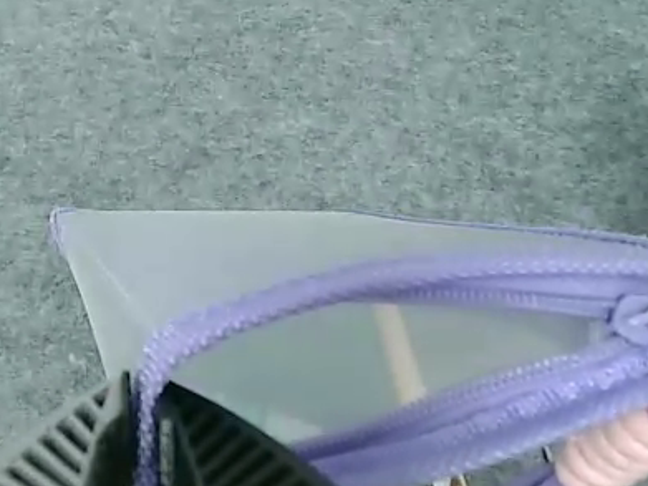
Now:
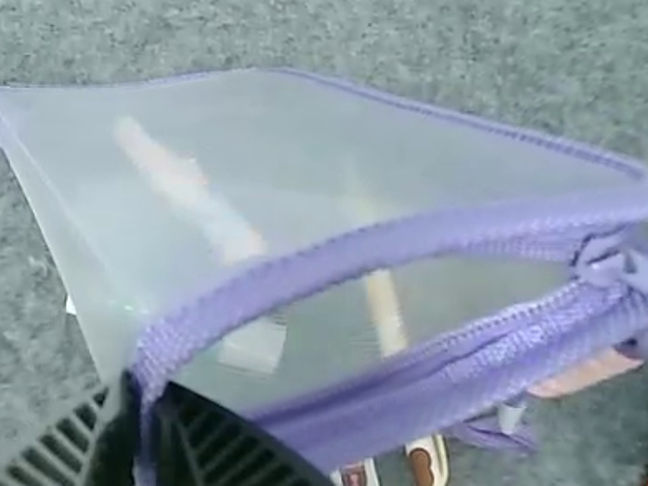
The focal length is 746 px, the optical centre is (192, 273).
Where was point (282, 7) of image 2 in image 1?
[311, 141]
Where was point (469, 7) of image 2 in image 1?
[484, 145]
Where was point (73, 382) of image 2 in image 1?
hidden
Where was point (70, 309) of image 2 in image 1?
hidden
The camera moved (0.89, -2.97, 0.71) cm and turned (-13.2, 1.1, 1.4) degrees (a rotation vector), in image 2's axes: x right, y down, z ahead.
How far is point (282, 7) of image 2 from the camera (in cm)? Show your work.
Same point in image 1: (311, 141)
Lens distortion: small
Corrected for the turn = (311, 141) rotated by (13.2, -1.1, -1.4) degrees = (299, -50)
Disparity in y = -50 - 7 = -57 px
Pixels from centre = -50 - 273 = -323 px
Depth = (focal length * move down - pixels from centre * move ahead) / disparity = (746 * (-2.97) - (-323) * 0.71) / (-57) = (-2215.62 - (-229.33)) / (-57) = -1986.29 / (-57) = 34.8 cm
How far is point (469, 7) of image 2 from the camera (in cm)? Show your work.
Same point in image 1: (484, 145)
Lens distortion: small
Corrected for the turn = (484, 145) rotated by (13.2, -1.1, -1.4) degrees = (482, -49)
Disparity in y = -49 - 7 = -56 px
Pixels from centre = -49 - 273 = -322 px
Depth = (focal length * move down - pixels from centre * move ahead) / disparity = (746 * (-2.97) - (-322) * 0.71) / (-56) = (-2215.62 - (-228.62)) / (-56) = -1987 / (-56) = 35.5 cm
